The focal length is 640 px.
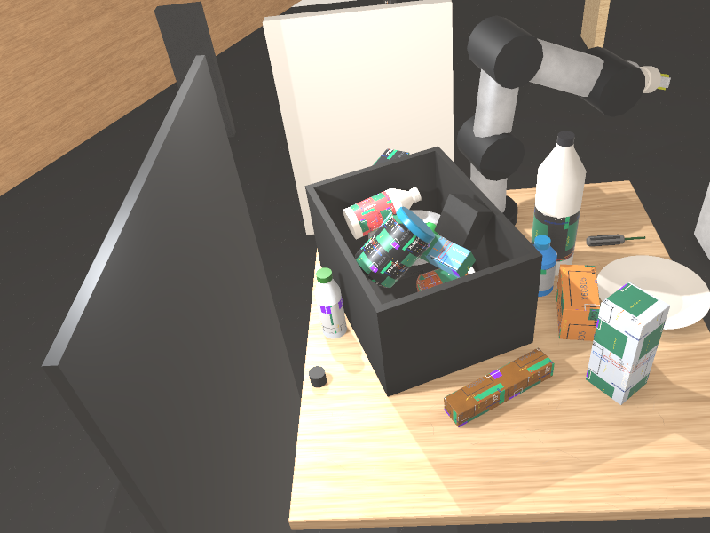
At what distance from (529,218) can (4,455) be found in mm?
2035

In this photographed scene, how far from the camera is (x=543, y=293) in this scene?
129.3 centimetres

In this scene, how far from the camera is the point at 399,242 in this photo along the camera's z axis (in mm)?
1099

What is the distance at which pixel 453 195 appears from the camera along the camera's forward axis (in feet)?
3.856

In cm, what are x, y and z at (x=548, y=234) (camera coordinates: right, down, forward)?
(38.7, -6.5, 127.0)

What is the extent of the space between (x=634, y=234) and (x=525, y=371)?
499 mm

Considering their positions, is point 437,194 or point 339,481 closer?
point 339,481

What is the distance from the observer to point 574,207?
122.6 cm

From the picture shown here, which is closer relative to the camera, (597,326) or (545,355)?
(597,326)

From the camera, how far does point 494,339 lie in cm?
116.3

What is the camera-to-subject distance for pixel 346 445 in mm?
1089

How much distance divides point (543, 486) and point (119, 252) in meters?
0.734

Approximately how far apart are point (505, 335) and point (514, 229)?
196mm

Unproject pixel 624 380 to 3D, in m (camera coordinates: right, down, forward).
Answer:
(0.444, 0.188, 1.049)

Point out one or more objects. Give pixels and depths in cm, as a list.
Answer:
- plate (661, 284): 128.0 cm
- box (463, 220): 115.9 cm
- screwdriver (608, 240): 137.6 cm
- jar (394, 247): 110.3 cm

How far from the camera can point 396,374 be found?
112.3 cm

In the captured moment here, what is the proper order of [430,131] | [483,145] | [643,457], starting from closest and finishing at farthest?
1. [643,457]
2. [483,145]
3. [430,131]

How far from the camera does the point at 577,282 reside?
3.946 ft
